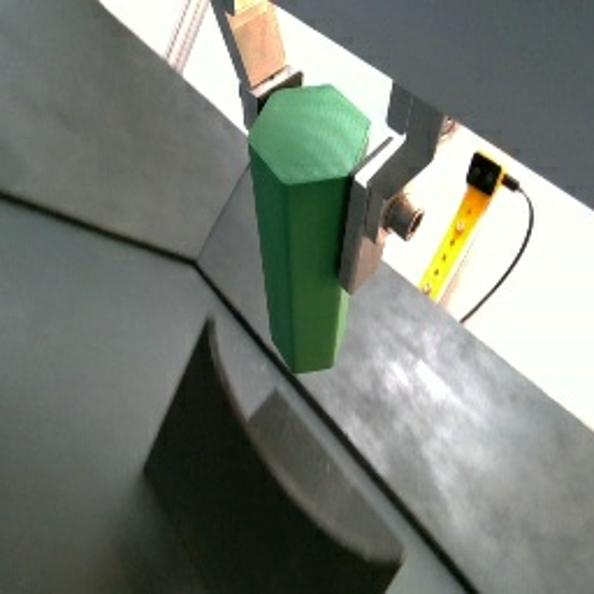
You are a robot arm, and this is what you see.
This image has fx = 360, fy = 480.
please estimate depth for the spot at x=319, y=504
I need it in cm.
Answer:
23.6 centimeters
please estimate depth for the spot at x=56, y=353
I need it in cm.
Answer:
22.2 centimeters
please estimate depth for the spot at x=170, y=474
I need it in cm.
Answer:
18.7 centimeters
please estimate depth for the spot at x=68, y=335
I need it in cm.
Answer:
24.1 centimeters
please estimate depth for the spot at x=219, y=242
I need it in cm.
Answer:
53.1 centimeters
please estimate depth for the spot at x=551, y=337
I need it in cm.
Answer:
43.0 centimeters
